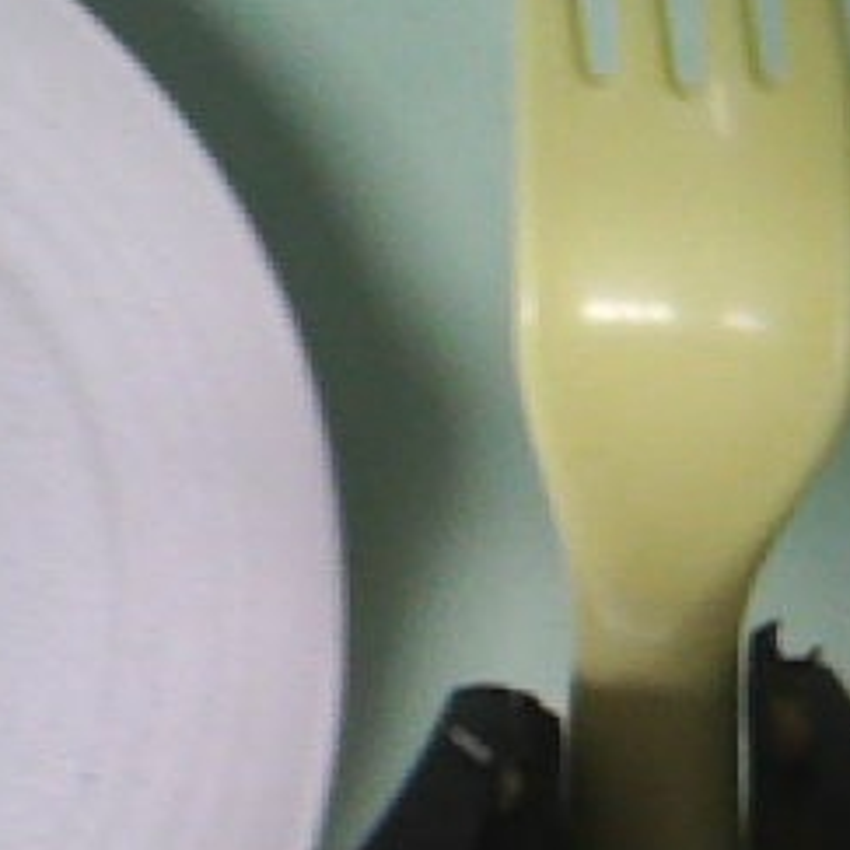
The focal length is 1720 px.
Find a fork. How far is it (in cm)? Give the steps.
Pixel: (690, 204)
Endpoints: (540, 458), (823, 458)
Apparent size = 823 - 540 = 283 px
Actual size ~ 1.8 cm
Distance = focal length * actual size / apparent size = 1720 * 1.8 / 283 = 10.9 cm
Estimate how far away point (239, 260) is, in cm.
22.1
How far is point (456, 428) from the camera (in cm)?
24.6
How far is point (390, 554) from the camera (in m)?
0.246
